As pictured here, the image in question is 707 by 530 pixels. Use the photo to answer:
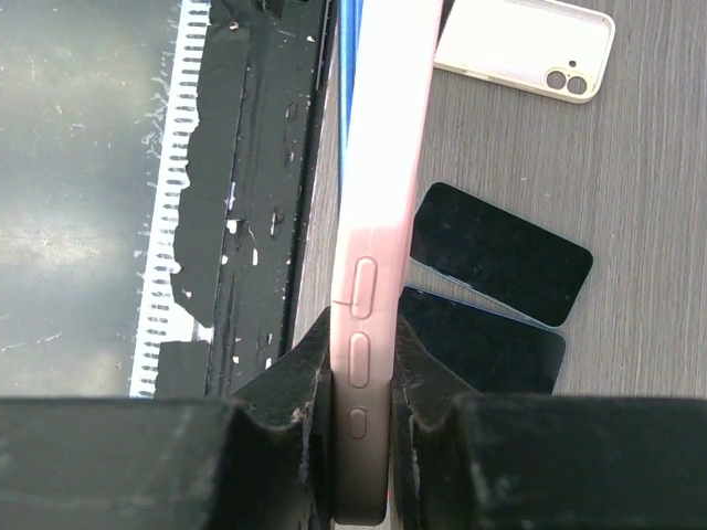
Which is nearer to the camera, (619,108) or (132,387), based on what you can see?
(619,108)

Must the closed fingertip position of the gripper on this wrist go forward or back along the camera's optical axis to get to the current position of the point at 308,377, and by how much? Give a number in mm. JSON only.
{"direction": "back", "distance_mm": 59}

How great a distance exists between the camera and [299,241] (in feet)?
1.40

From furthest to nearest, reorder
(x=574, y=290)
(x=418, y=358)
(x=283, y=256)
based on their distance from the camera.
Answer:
(x=283, y=256) → (x=574, y=290) → (x=418, y=358)

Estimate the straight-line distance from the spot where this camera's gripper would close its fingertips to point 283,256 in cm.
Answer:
27.3

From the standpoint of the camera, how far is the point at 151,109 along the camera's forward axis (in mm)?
432

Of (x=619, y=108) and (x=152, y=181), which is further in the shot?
(x=152, y=181)

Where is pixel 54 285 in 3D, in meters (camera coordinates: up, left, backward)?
(-0.018, 0.266, -0.435)

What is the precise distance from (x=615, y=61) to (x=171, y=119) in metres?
0.38

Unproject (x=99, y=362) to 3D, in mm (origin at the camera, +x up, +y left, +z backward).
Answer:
(-86, 222, -426)

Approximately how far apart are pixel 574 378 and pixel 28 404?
406 millimetres

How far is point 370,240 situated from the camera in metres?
0.08

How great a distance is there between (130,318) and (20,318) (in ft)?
0.34

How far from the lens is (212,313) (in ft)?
1.36

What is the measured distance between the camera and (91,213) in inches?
17.09

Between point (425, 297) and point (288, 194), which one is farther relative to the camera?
point (288, 194)

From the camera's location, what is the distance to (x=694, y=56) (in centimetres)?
37.8

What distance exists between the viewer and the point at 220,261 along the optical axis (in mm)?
418

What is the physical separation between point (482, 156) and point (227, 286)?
0.24m

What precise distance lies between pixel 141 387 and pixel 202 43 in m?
0.31

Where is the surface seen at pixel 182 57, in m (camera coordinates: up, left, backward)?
(0.185, 0.152, -0.431)

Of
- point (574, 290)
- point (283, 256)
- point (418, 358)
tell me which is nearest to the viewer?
point (418, 358)

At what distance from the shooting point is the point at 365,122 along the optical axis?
7.7 cm

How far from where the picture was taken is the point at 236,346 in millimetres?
414

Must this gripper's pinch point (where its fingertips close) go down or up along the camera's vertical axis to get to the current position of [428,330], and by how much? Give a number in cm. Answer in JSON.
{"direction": "down", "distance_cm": 3.6}

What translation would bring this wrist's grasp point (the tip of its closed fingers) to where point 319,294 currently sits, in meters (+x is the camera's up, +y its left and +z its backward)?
(-0.008, 0.032, -0.259)

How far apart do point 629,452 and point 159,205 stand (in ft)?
1.45
